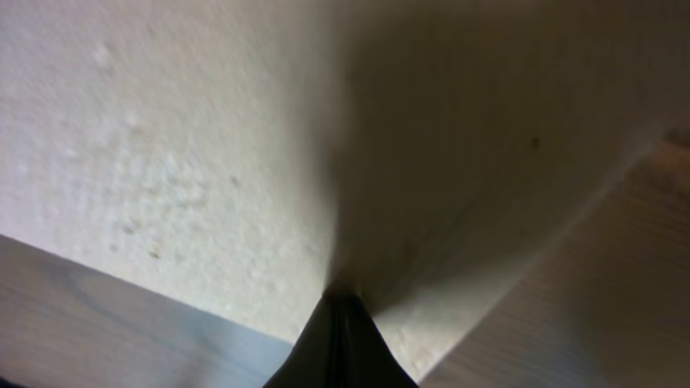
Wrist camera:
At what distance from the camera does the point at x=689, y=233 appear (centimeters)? 18.8 centimeters.
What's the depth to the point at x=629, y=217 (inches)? 7.3 inches.
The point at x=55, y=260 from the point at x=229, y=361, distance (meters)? 0.142 meters.
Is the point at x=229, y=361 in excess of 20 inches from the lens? No.
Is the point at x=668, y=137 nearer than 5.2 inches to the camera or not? No.
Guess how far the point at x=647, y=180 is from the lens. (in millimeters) 177 millimeters.
